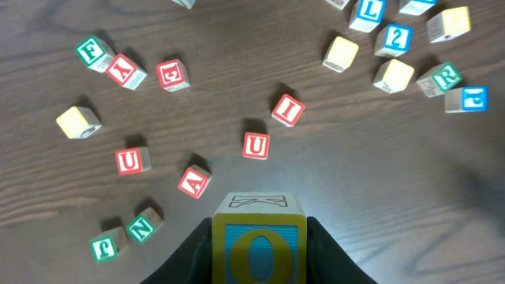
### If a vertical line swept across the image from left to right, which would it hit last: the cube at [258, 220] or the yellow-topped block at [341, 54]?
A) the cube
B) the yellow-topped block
B) the yellow-topped block

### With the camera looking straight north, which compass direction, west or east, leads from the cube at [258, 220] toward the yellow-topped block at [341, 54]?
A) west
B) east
B) east

